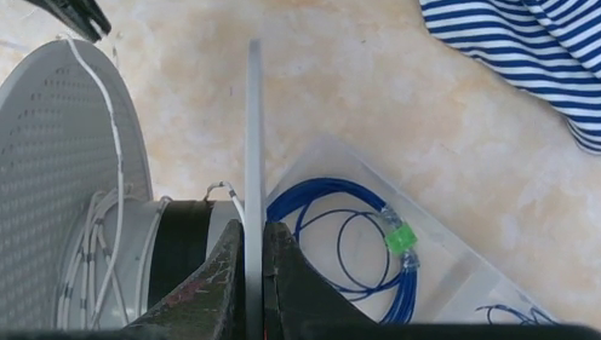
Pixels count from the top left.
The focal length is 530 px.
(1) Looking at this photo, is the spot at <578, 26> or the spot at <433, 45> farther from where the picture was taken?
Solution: spot at <433, 45>
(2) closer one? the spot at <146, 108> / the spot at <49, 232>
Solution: spot at <49, 232>
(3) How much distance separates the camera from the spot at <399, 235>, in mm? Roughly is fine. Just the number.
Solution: 369
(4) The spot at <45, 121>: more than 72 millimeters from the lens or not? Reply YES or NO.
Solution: YES
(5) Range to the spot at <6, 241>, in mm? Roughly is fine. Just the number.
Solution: 129
